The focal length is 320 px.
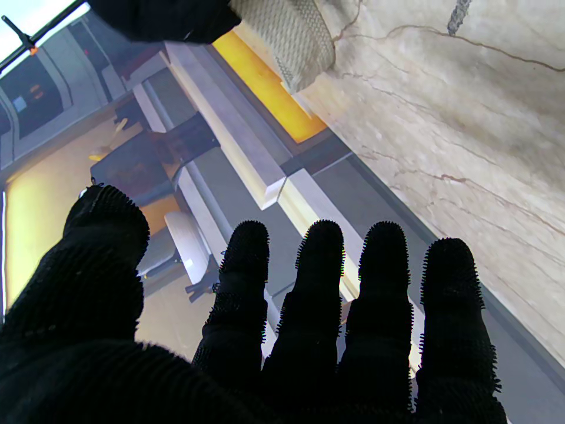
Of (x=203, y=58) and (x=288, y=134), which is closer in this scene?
(x=288, y=134)

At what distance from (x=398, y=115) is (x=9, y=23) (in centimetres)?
106.7

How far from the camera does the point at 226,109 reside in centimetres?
65.7

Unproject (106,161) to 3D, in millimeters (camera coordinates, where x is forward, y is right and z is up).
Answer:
(674, -360, 104)

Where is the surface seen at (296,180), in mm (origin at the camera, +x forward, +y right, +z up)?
(542, 25, 52)

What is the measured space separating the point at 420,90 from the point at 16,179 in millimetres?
842

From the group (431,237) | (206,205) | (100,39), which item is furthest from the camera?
(100,39)

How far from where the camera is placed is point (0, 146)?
808 mm

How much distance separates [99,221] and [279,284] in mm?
393

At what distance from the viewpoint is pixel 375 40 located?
0.916 feet

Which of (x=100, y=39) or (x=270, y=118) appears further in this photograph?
(x=100, y=39)

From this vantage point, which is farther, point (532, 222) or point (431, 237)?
point (431, 237)

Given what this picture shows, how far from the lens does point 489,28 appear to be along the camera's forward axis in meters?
0.172

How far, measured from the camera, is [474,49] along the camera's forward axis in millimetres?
190

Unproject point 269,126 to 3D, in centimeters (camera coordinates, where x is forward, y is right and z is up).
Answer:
(61.0, -2.3, 16.0)

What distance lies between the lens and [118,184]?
0.629 m

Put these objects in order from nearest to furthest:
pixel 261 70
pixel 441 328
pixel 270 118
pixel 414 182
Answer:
pixel 441 328 → pixel 414 182 → pixel 270 118 → pixel 261 70

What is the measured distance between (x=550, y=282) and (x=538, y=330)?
0.107m

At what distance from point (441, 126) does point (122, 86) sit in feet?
2.523

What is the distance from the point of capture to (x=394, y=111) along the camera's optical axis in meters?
0.327

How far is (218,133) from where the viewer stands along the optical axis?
0.631 m

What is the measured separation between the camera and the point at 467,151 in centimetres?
25.9

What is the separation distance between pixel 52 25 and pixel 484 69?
1.112 m
